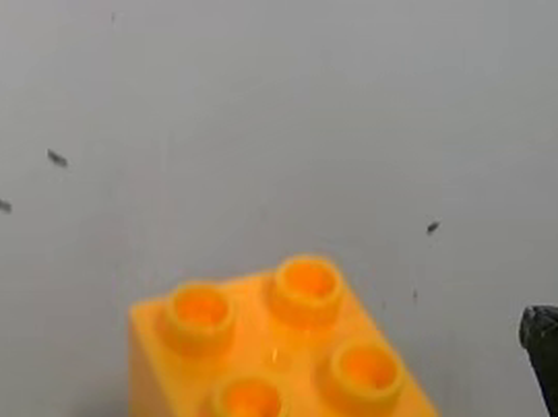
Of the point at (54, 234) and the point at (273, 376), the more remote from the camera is the point at (54, 234).
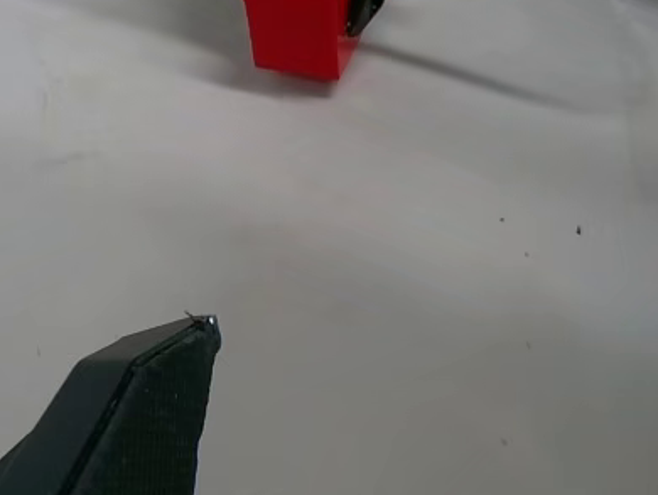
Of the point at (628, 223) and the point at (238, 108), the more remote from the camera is the point at (238, 108).
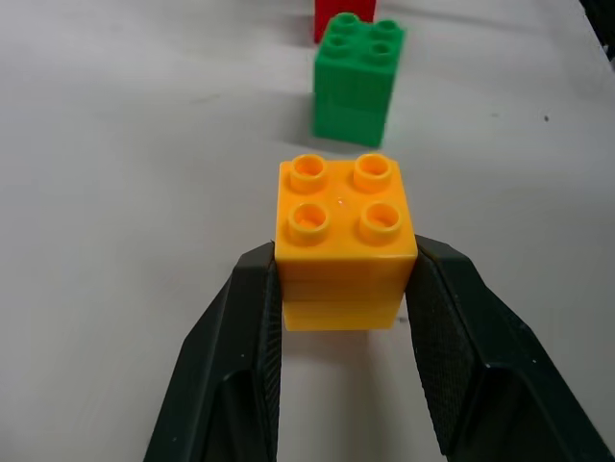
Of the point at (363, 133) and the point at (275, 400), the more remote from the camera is the point at (363, 133).
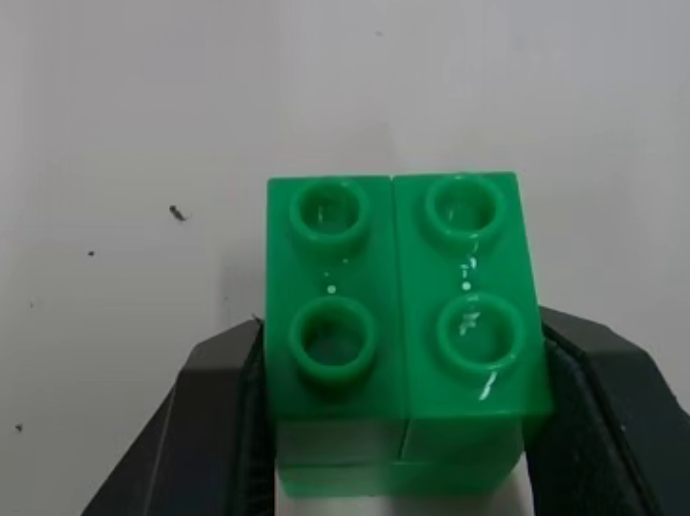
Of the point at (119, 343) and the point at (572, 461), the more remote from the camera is the point at (119, 343).
